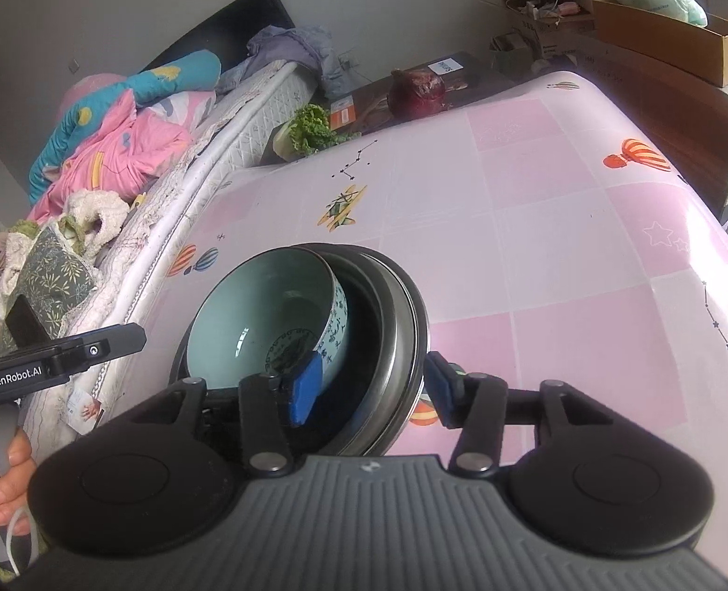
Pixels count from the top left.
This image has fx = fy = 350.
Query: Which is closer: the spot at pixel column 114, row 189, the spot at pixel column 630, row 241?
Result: spot at pixel column 630, row 241
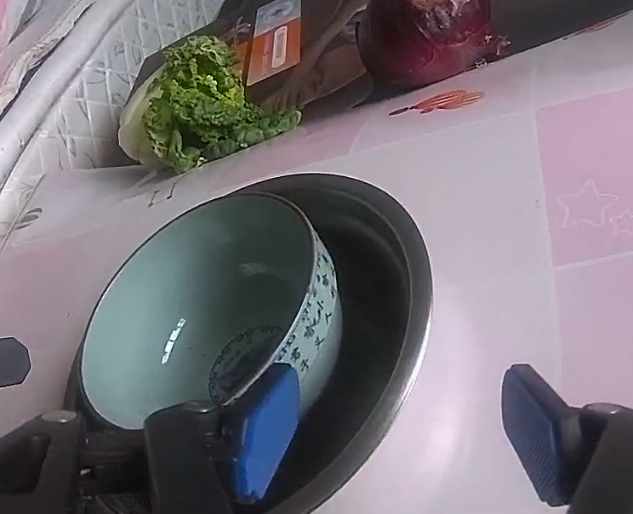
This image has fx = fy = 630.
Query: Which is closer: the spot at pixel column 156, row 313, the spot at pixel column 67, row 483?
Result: spot at pixel column 67, row 483
